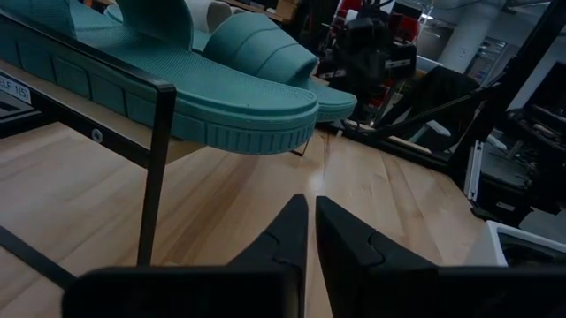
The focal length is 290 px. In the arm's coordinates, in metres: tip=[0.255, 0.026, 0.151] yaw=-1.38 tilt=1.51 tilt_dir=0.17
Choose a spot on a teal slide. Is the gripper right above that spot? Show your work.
Teal slide: pixel (248, 45)
Spot straight below the gripper: below the picture
Offset right in the picture ≈ -0.058 m
Offset up in the picture ≈ 0.174 m
Picture right, in the arm's axes = (cos(yaw), sin(yaw)) = (cos(-1.38), sin(-1.38)) = (0.190, -0.982)
Picture up, in the arm's axes = (-sin(yaw), cos(yaw)) = (0.982, 0.190)
Move = offset right · picture right + offset up · picture up = -0.058 · (0.190, -0.982) + 0.174 · (0.982, 0.190) = (0.160, 0.090) m
Goal = tip + move = (0.255, 0.026) + (0.160, 0.090) = (0.415, 0.116) m
Distance to move = √(0.160² + 0.090²) = 0.184 m
Lined up (within 0.02 m)? 0.184 ≥ 0.02, so no
